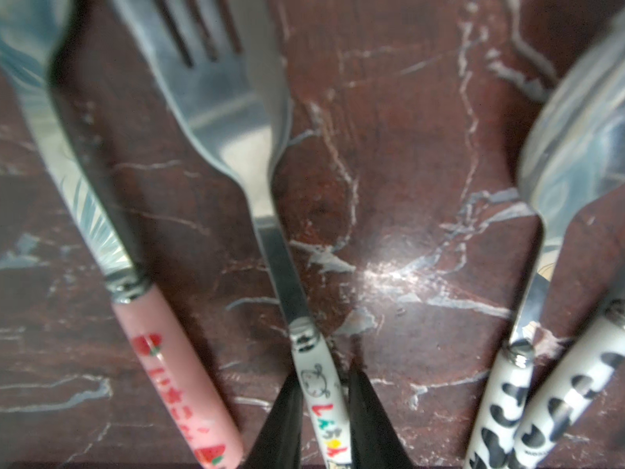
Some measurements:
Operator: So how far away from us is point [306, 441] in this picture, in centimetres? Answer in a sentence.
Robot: The camera is separated from point [306, 441] by 11.4 cm.
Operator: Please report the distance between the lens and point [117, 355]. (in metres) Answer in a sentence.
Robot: The distance from the camera to point [117, 355] is 0.087 m.
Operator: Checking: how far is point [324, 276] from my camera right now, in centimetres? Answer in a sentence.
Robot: The distance from the camera to point [324, 276] is 7.5 cm.
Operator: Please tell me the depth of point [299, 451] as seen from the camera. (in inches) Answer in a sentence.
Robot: Along the camera's viewing axis, point [299, 451] is 3.4 in out.
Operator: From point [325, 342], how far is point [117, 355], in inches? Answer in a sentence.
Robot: As the crow flies, point [325, 342] to point [117, 355] is 2.6 in.
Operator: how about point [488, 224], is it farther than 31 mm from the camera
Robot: yes
